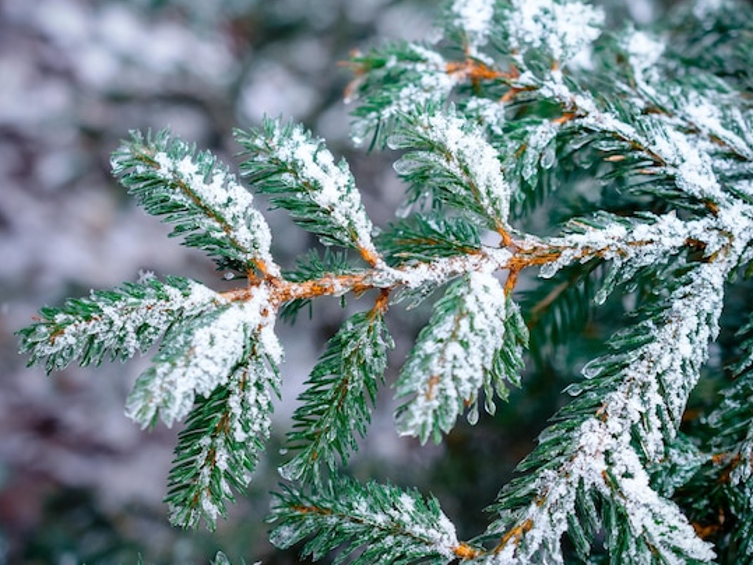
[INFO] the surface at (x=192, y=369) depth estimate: 241 millimeters
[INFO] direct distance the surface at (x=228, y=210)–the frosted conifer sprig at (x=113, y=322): 53 millimeters
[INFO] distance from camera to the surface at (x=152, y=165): 267 millimeters
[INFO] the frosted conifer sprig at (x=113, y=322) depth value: 257 millimeters
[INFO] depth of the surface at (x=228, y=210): 272 millimeters
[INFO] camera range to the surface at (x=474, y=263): 284 millimeters
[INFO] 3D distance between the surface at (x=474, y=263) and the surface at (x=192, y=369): 105 millimeters
